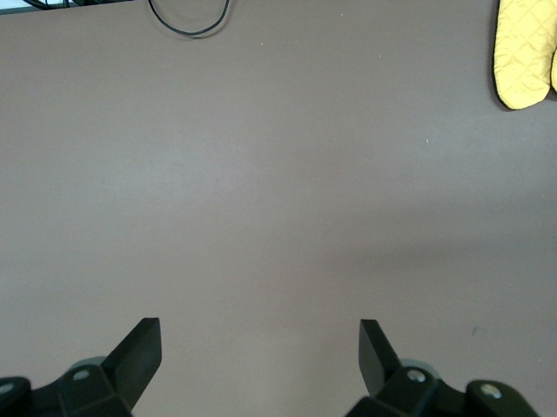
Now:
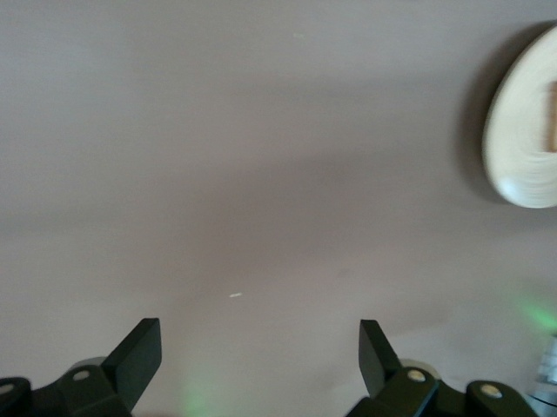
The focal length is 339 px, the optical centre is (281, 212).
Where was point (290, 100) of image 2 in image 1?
[421, 182]
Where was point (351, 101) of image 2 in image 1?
[469, 182]
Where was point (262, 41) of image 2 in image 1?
[401, 145]
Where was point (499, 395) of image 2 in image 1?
on the gripper
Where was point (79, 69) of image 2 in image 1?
[287, 167]
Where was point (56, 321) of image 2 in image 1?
[242, 343]
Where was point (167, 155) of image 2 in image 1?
[334, 221]
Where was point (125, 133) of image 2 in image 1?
[309, 205]
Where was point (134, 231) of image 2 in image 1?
[306, 276]
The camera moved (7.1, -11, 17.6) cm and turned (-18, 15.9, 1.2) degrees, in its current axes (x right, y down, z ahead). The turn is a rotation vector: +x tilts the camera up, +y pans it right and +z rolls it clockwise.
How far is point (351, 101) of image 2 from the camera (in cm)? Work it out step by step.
In image 1: (469, 182)
Lens distortion: small
Without the rotation = (469, 182) rotated by (18, -15.9, -1.2) degrees = (367, 74)
Disparity in y = 74 − 101 = -27 px
Pixels from centre = 74 − 212 = -138 px
Depth = (focal length × move down − pixels from centre × move ahead) / disparity = (339 × (-11) − (-138) × 17.6) / (-27) = (-3729 − (-2428.8)) / (-27) = -1300.2 / (-27) = 48.2 cm
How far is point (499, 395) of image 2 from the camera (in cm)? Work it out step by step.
In image 1: it moves with the camera, so can't triangulate
Estimated depth ≈ 9.2 cm
